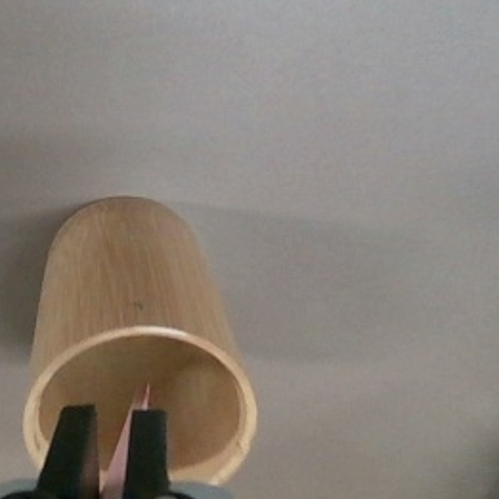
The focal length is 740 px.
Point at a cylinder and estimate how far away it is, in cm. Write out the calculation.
Location: (130, 316)
Edge pixels: (38, 325), (235, 347)
Size in the image = sqrt((235 - 38)^2 + (347 - 325)^2) = 198 px
Actual size: about 7.5 cm
Depth = focal length * actual size / size in the image = 740 * 7.5 / 198 = 28.0 cm
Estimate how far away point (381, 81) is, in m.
0.35
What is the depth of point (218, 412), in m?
0.28
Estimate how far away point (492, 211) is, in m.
0.38
